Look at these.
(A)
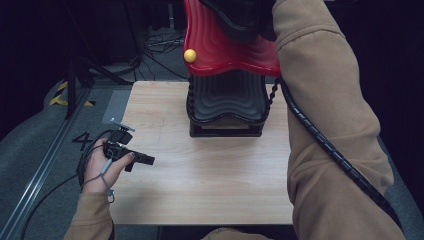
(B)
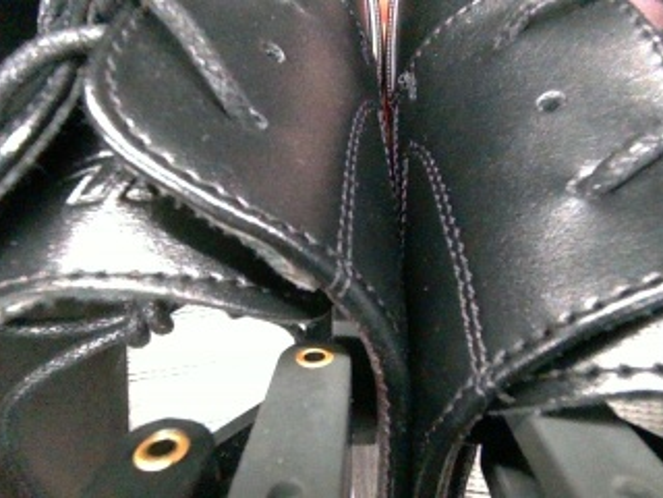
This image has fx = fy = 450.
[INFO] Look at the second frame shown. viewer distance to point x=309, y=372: 2.8 in.
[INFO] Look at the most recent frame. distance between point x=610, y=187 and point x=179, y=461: 2.7 in.
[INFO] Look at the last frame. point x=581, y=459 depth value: 2.0 in.
